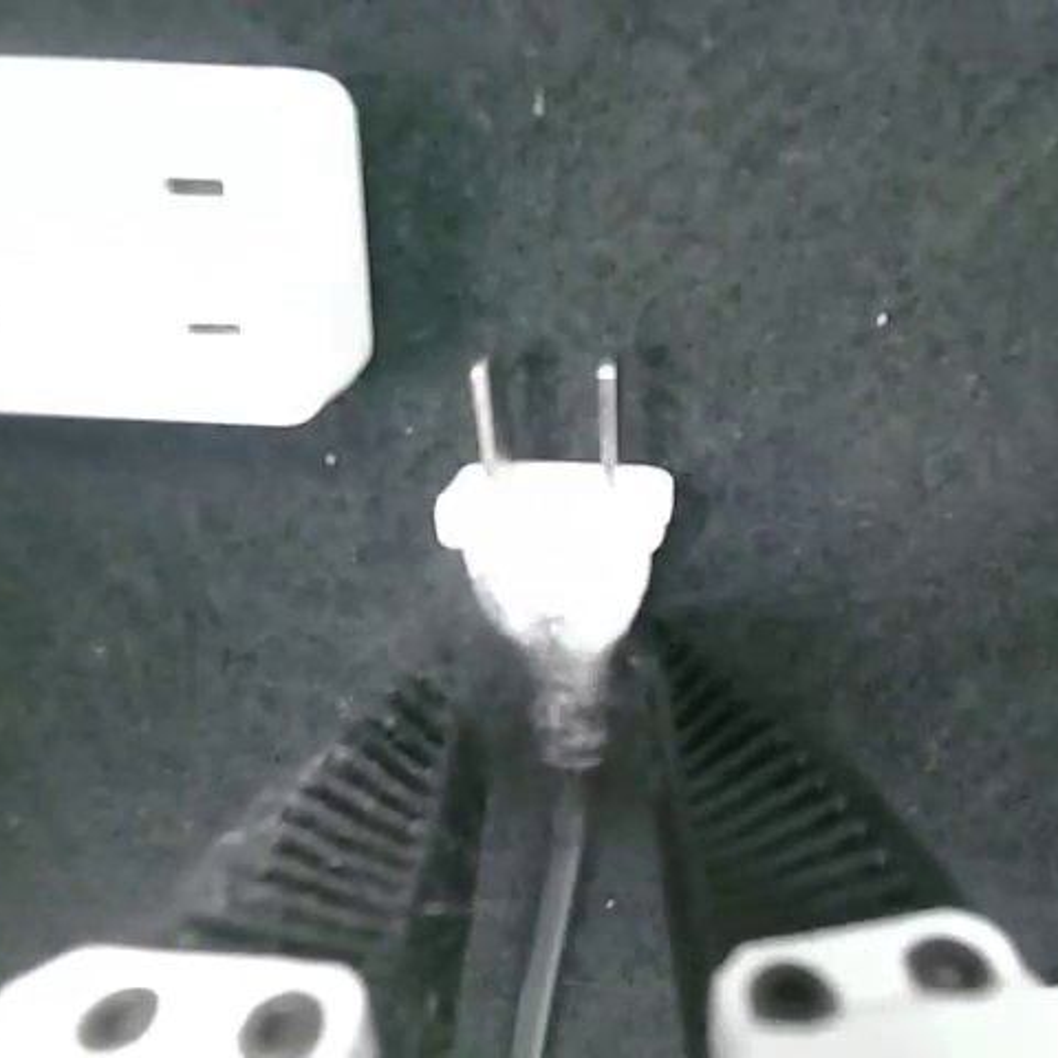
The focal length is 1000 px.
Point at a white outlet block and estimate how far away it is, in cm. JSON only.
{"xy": [146, 225], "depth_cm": 8.4}
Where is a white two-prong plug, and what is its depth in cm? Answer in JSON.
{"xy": [558, 541], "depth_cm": 10.8}
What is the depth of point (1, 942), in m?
0.147
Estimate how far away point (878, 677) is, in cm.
12.4
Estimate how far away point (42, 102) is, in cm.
8.0
